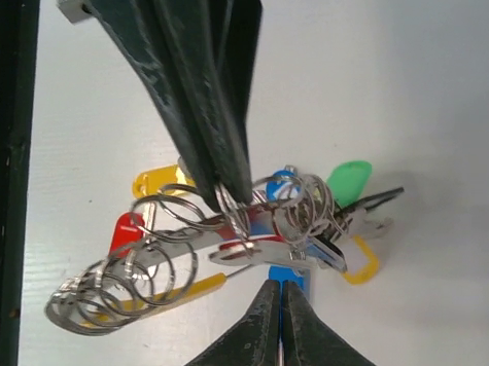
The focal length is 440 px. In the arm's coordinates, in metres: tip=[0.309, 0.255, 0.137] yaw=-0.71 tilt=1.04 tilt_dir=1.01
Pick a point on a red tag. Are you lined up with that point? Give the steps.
Red tag: at (125, 230)
Going straight down, the gripper lands at: (330, 294)
Error right in the image ≈ -0.141 m
Error up in the image ≈ 0.043 m
Image right, in the arm's axes = (cos(yaw), sin(yaw)) = (cos(-0.71), sin(-0.71)) = (0.758, -0.652)
Image up, in the arm's axes = (-sin(yaw), cos(yaw)) = (0.652, 0.758)
Move = error right × image right + error up × image up = -0.141 × (0.758, -0.652) + 0.043 × (0.652, 0.758) = (-0.079, 0.125) m
Target = tip + move = (0.309, 0.255) + (-0.079, 0.125) = (0.230, 0.380) m
Distance to move = √((-0.079)² + 0.125²) = 0.148 m
Lined up (within 0.02 m)? 0.148 ≥ 0.02, so no
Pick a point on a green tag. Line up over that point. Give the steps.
Green tag: at (349, 177)
Going straight down, the gripper lands at: (330, 294)
Error right in the image ≈ 0.013 m
Error up in the image ≈ 0.073 m
Image right, in the arm's axes = (cos(yaw), sin(yaw)) = (cos(-0.71), sin(-0.71)) = (0.758, -0.652)
Image up, in the arm's axes = (-sin(yaw), cos(yaw)) = (0.652, 0.758)
Move = error right × image right + error up × image up = 0.013 × (0.758, -0.652) + 0.073 × (0.652, 0.758) = (0.057, 0.047) m
Target = tip + move = (0.309, 0.255) + (0.057, 0.047) = (0.366, 0.302) m
Distance to move = √(0.057² + 0.047²) = 0.074 m
Already lined up (within 0.02 m)? 0.074 ≥ 0.02, so no
